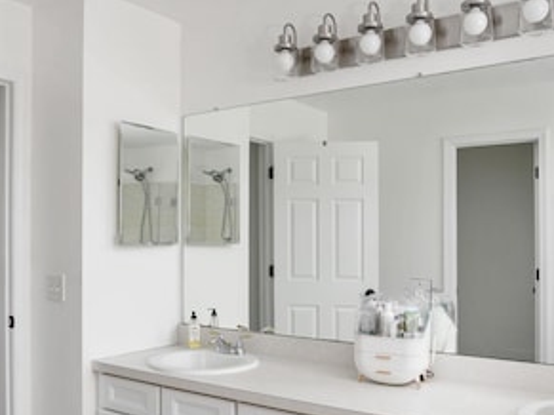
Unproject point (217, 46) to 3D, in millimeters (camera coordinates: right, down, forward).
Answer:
(-286, -743, 3005)

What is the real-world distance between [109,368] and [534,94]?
1928 millimetres

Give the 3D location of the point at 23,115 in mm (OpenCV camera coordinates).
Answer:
(-1174, -419, 2852)

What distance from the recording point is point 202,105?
303 centimetres

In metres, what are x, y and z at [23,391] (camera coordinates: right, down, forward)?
(-1.19, 0.86, 2.74)

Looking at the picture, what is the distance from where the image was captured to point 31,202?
2.83 metres

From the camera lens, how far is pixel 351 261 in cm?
261

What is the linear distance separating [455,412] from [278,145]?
1423mm

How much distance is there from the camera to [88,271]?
2.63 meters

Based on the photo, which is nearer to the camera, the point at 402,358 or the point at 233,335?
the point at 402,358

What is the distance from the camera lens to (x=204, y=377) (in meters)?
2.27

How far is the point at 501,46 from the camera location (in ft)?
7.55

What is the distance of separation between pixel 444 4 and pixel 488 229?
2.76 ft

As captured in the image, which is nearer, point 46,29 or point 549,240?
point 549,240

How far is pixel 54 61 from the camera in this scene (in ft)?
9.20

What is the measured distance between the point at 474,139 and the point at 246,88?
1.05 metres

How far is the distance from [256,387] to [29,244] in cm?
137

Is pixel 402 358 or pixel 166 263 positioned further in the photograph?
pixel 166 263

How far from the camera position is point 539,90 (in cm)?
224

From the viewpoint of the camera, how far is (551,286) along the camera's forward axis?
85.7 inches

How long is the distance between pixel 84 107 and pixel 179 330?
1.15 m
